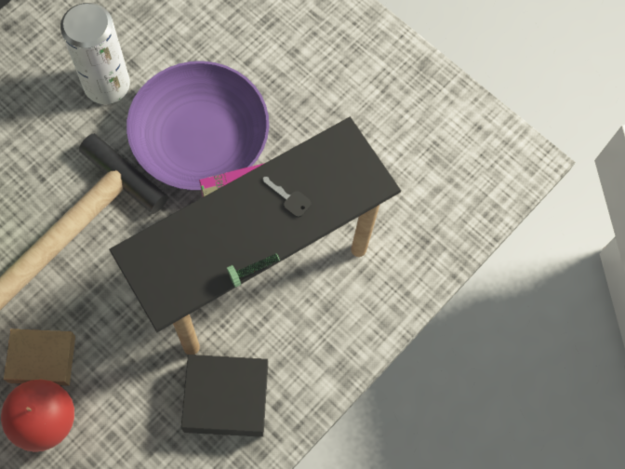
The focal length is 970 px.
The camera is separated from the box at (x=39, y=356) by 0.980 m.
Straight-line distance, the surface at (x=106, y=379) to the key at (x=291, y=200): 0.284 m.
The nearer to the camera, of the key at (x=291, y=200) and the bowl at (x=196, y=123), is the key.
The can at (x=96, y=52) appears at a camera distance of 0.989 m.
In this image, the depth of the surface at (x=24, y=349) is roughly 0.982 m.
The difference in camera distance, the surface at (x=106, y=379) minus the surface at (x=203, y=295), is 0.133 m.
